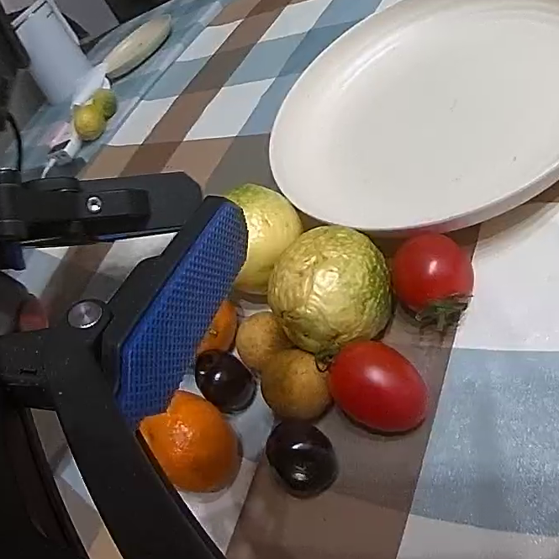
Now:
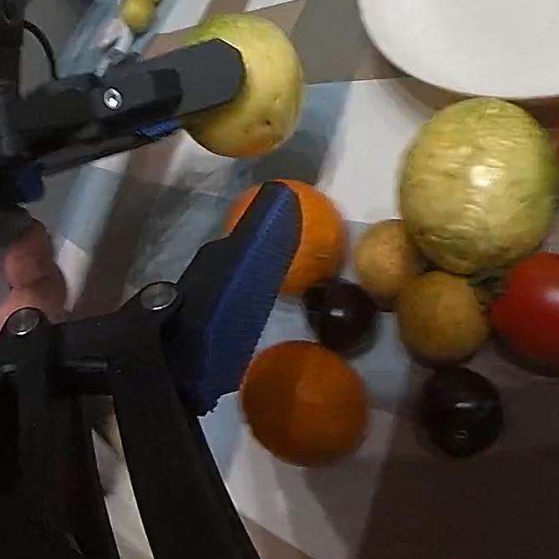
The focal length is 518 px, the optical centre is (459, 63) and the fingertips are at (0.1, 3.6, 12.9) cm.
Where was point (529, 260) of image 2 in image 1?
[358, 344]
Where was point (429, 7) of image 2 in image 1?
[322, 158]
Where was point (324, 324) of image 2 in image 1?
[207, 383]
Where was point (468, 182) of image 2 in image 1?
[313, 280]
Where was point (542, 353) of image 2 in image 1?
[361, 417]
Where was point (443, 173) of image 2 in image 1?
[297, 272]
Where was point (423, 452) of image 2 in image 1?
[277, 490]
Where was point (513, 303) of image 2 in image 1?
[342, 375]
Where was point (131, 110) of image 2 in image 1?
[107, 217]
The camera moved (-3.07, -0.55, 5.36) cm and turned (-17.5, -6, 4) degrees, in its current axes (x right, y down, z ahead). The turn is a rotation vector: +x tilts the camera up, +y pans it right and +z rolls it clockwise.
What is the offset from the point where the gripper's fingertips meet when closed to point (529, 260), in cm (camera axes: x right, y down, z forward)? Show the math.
Same point in image 1: (358, 344)
Lens distortion: too large to triangulate
Estimated depth ≈ 12.9 cm
Right of the camera ≈ 1.9 cm
Down from the camera ≈ 5.2 cm
Offset = (right, down, depth) - fingertips = (1.9, 5.2, 12.9) - (0.1, 3.6, 12.9) = (1.8, 1.6, 0.0) cm
Would closing now pinch that exact spot? maybe
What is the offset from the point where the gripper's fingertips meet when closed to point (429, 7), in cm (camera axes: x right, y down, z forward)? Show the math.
Same point in image 1: (322, 158)
Lens distortion: too large to triangulate
Estimated depth ≈ 23.4 cm
Right of the camera = (x - centre x) · depth / focal length = (429 - 459) · 23.4 / 518 = -1.4 cm
Down from the camera = (y - centre y) · depth / focal length = (7 - 63) · 23.4 / 518 = -2.5 cm
Offset = (right, down, depth) - fingertips = (-1.4, -2.5, 23.4) - (0.1, 3.6, 12.9) = (-1.5, -6.1, 10.5) cm
Would closing now pinch that exact spot? no
